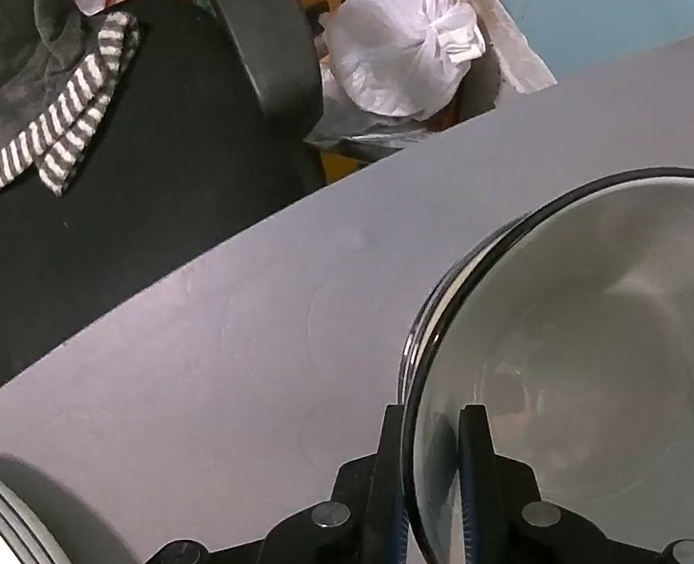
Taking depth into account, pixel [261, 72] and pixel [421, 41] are 0.33 m apart.
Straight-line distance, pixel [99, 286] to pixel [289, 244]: 0.34 m.
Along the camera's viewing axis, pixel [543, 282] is 0.12 m out.
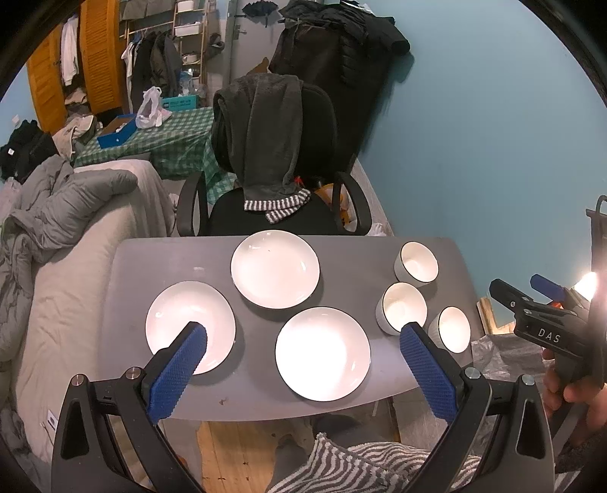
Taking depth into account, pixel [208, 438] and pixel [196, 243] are 0.86 m apart.
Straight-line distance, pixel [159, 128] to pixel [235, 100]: 1.02 m.
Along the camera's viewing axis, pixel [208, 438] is 0.70 m out.
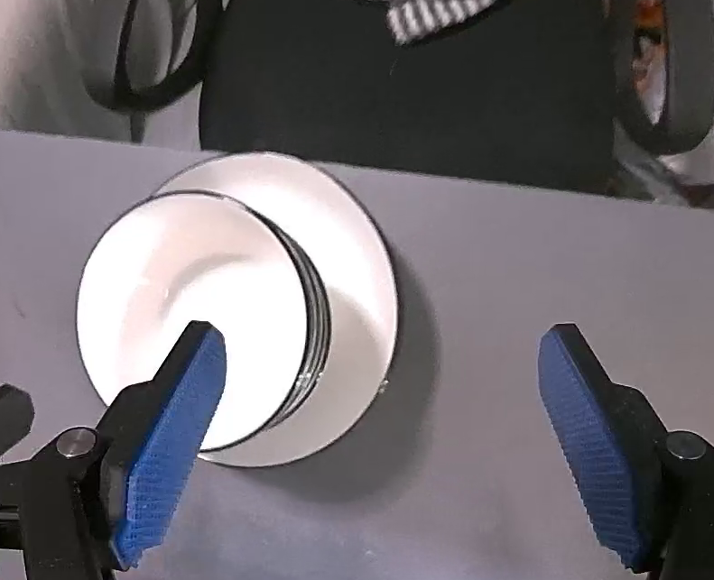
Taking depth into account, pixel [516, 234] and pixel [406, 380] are 0.10 m apart.
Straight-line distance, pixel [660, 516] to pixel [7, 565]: 0.47 m.
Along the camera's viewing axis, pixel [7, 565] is 0.35 m out.
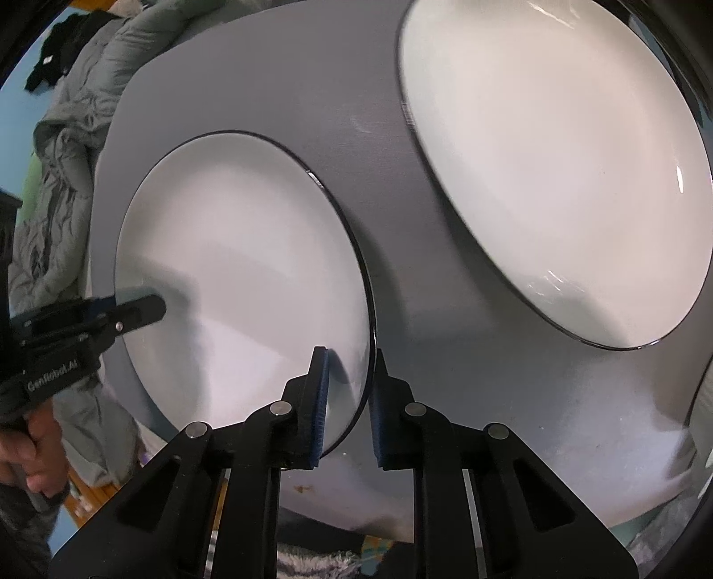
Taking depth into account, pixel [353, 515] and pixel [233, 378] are 0.14 m apart.
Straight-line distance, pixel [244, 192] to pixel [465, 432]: 0.13 m.
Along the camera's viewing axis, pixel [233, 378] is 0.15 m out.
